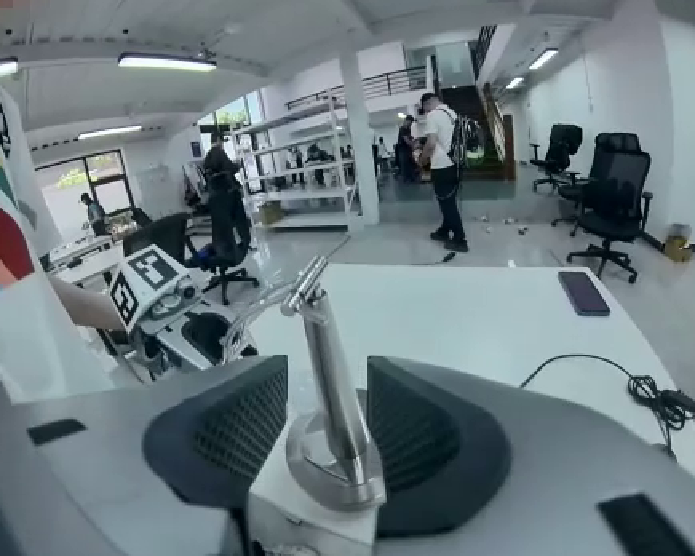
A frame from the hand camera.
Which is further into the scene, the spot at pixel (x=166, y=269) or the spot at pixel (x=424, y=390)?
The spot at pixel (x=166, y=269)
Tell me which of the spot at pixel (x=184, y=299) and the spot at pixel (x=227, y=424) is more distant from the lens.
The spot at pixel (x=184, y=299)
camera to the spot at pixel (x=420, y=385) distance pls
85 millimetres
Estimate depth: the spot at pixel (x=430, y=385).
83 millimetres
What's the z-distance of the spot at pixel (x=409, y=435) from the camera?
87 millimetres
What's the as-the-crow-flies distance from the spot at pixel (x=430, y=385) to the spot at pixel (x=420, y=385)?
4 millimetres
